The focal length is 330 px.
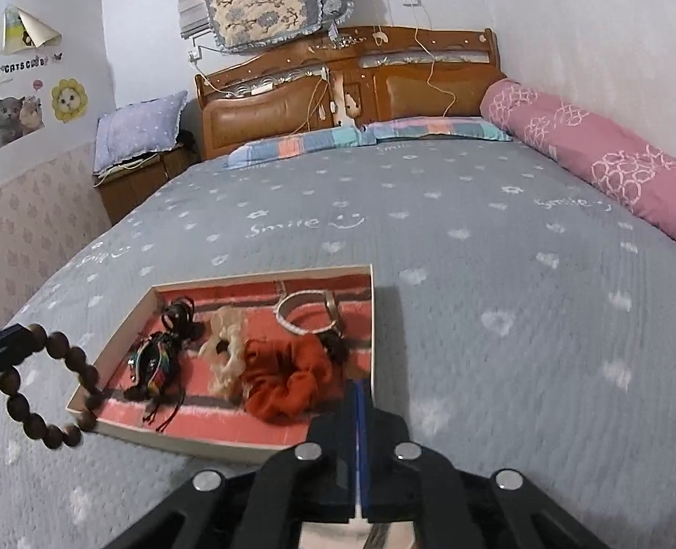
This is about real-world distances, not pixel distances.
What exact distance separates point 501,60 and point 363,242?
5.758 feet

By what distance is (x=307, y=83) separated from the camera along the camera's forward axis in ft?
5.230

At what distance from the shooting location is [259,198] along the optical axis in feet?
2.798

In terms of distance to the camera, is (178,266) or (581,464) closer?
(581,464)

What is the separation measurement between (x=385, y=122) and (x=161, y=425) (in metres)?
1.529

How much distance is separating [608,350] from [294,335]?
0.338 metres

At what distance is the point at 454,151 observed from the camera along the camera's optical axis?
3.448 feet

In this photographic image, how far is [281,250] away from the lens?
53.7 cm

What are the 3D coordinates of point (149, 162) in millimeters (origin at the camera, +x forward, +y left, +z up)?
(1545, 1059, 649)

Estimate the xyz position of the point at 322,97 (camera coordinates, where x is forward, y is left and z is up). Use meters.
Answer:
(1.593, 0.093, 0.968)

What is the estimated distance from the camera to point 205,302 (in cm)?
43.4

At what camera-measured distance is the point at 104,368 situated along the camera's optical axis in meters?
0.315

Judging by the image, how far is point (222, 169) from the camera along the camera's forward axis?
54.55 inches

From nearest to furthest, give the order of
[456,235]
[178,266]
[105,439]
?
[105,439] → [456,235] → [178,266]

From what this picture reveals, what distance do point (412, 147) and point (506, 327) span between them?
1.055 m

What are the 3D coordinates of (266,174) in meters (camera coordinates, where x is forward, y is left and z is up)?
(1.125, 0.259, 0.365)

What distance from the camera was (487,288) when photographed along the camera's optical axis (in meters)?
0.365

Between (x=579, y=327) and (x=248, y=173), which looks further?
(x=248, y=173)

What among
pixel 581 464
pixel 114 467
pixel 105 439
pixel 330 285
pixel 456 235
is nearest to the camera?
pixel 581 464

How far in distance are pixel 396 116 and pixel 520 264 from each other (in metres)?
1.443

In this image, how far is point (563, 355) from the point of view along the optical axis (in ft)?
0.826

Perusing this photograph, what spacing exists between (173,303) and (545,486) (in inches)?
16.30

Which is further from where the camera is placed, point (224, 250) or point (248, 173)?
point (248, 173)
